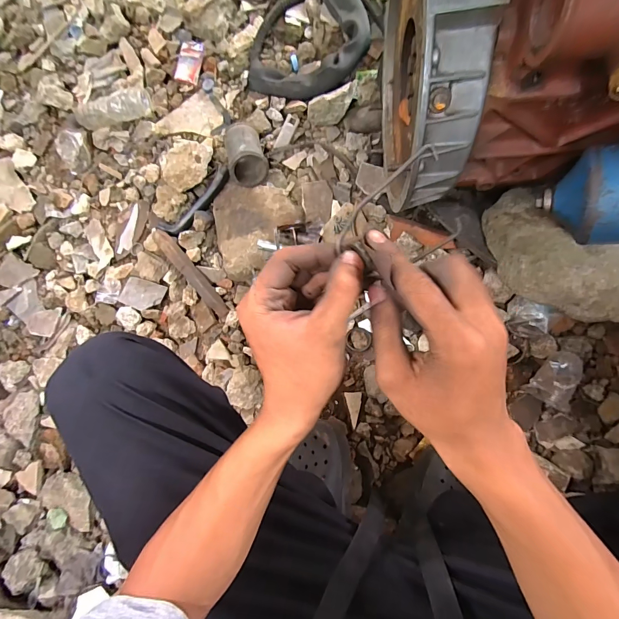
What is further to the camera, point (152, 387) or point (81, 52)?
point (81, 52)

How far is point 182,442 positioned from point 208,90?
2.600 ft

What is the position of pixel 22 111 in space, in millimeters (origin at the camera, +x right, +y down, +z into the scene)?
(-688, -476, 827)

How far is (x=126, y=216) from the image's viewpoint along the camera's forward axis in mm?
790

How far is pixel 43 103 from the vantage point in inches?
31.21

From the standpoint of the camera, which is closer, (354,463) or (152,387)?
(152,387)

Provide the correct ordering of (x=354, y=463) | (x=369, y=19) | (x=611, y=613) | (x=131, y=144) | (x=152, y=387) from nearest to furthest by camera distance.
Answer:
(x=611, y=613)
(x=152, y=387)
(x=354, y=463)
(x=369, y=19)
(x=131, y=144)

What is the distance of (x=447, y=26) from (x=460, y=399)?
1.128 feet

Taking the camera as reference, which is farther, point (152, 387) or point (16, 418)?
point (16, 418)

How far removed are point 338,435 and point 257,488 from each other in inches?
15.18

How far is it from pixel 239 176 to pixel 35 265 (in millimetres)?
513

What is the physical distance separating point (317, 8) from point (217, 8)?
0.728 ft

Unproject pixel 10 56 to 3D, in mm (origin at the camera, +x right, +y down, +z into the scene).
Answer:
(-735, -622, 846)

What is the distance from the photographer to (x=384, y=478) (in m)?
0.632

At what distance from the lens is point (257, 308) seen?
0.217m

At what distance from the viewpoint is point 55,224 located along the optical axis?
2.621 feet

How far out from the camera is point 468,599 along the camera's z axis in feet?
1.047

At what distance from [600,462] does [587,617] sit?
472mm

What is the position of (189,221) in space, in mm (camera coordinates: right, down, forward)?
(-267, -196, 763)

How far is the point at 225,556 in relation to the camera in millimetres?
271

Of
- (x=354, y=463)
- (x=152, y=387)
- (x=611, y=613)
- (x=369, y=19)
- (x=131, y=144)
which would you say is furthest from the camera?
(x=131, y=144)

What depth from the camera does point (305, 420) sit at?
0.229 meters

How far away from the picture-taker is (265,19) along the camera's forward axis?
760mm
